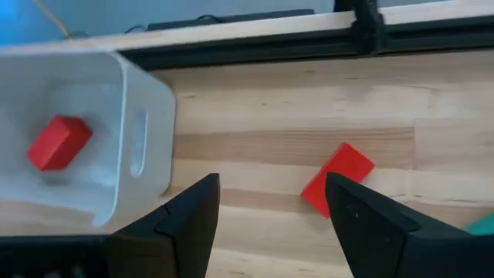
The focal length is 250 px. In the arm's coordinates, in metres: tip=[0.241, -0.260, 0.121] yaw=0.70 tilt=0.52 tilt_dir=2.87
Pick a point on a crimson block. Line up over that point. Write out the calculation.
Crimson block: pixel (59, 142)
Where the gripper would land: (306, 167)
Offset right in the image ≈ -0.259 m
Offset up in the image ≈ 0.025 m
Image right, in the arm's axes = (cos(yaw), sin(yaw)) = (cos(0.70), sin(0.70)) = (0.765, 0.644)
Image up, in the arm's axes = (-sin(yaw), cos(yaw)) = (-0.644, 0.765)
Move = offset right * image right + offset up * image up = -0.259 * (0.765, 0.644) + 0.025 * (-0.644, 0.765) = (-0.214, -0.148) m
New position = tip + move = (0.241, -0.260) + (-0.214, -0.148) = (0.027, -0.408) m
Distance to move = sqrt((-0.214)^2 + (-0.148)^2) = 0.260 m
Lined up before moving (within 0.02 m)? 0.260 >= 0.02, so no
